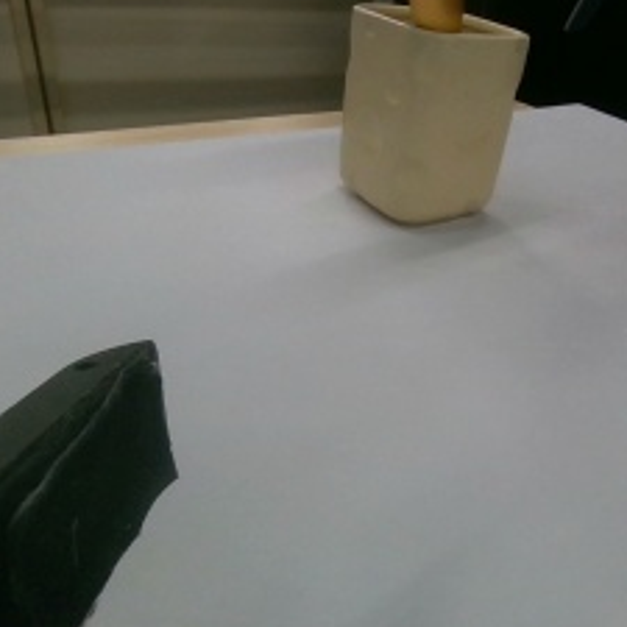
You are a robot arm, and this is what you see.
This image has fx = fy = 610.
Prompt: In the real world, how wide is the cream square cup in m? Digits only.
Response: 0.096

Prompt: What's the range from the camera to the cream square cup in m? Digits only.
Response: 0.310

